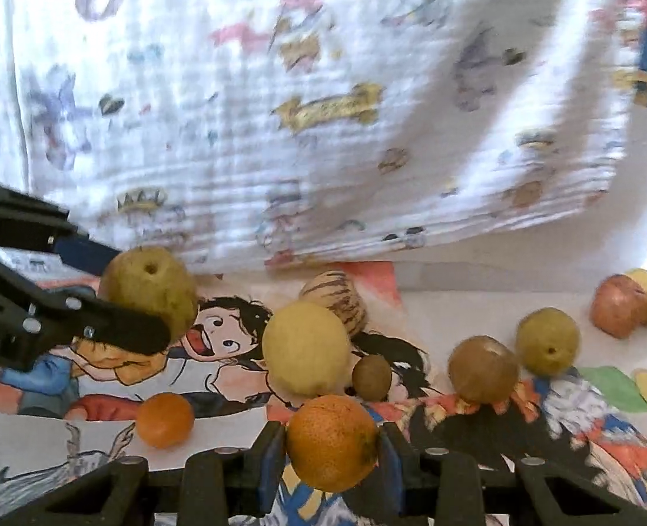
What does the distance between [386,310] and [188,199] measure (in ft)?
0.595

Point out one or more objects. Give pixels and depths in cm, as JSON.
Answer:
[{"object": "big yellow fruit", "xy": [305, 347], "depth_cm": 25.7}, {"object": "desk", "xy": [474, 283], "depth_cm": 41.1}]

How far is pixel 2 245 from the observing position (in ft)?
0.605

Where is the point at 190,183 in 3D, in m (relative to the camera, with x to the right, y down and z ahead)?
(-0.090, -0.056, 0.290)

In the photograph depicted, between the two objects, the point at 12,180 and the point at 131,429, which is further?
the point at 12,180

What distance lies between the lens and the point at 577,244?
0.414 metres

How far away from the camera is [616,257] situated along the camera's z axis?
43.1 cm

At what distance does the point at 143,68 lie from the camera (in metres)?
0.244

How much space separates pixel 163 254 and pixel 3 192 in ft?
0.357

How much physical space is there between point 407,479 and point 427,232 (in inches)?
10.84

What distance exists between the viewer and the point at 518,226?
36.0cm

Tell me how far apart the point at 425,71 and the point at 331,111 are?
69mm

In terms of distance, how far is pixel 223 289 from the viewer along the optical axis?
35.5 centimetres

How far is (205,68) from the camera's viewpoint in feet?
0.827

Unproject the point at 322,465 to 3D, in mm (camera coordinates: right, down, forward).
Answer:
(-1, 63, 127)

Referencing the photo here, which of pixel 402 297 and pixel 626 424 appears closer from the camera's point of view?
pixel 626 424

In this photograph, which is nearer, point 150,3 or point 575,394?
point 150,3

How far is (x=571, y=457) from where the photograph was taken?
24.4 centimetres
